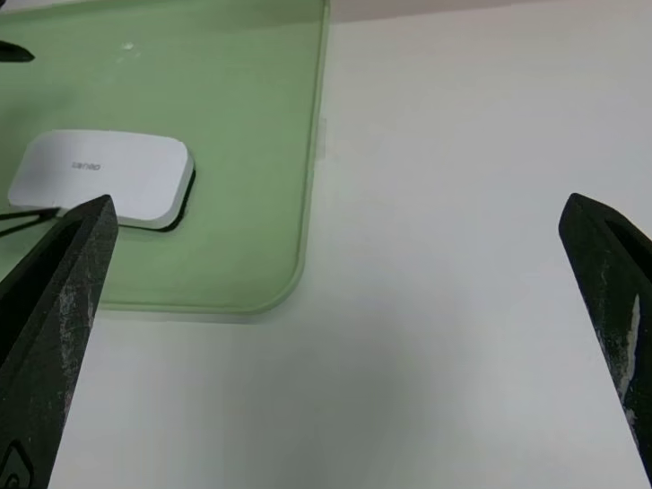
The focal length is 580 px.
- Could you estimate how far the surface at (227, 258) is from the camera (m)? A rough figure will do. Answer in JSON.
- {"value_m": 0.36}
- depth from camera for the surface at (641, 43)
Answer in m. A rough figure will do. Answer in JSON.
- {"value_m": 0.37}
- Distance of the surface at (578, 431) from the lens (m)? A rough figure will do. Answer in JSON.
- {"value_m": 0.29}
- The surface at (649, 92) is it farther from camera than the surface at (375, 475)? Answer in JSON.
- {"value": true}
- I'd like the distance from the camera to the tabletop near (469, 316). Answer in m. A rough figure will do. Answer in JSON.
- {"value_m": 0.32}
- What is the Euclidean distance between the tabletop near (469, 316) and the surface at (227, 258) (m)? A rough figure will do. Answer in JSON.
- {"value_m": 0.15}
